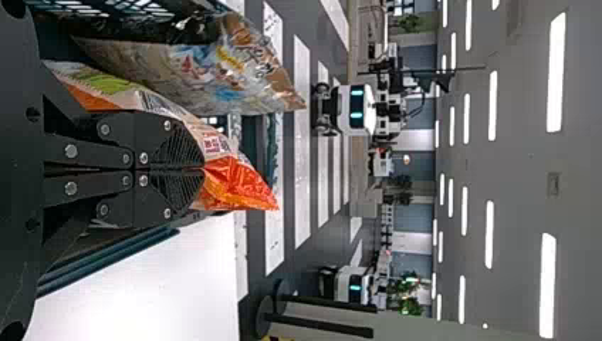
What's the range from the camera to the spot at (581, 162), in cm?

About 289.3 centimetres.

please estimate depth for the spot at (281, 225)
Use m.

About 2.918 metres.

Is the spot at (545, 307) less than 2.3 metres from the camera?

No.

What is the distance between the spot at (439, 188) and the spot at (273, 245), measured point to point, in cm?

About 1158.7 centimetres.

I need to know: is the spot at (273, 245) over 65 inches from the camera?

Yes.

